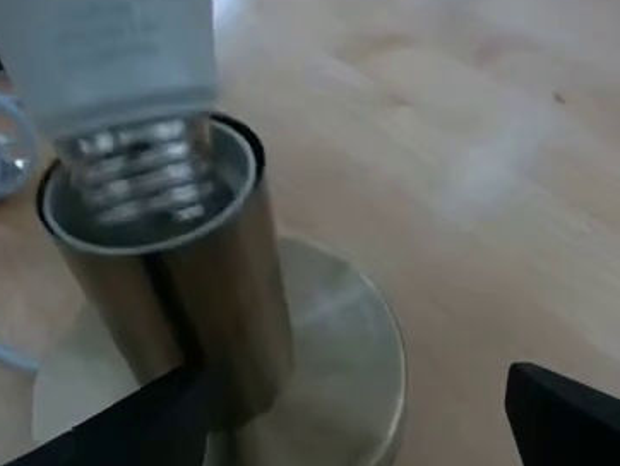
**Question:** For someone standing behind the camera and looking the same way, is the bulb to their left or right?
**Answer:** left

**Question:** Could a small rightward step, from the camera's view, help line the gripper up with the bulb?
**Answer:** no

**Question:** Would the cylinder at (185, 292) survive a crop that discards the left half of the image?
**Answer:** no

